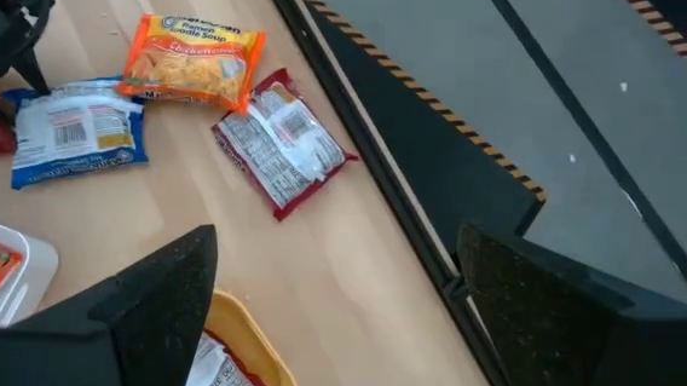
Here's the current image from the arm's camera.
### Test: the orange packet located at (194,57) width greater than 20 centimeters? (yes/no)
No

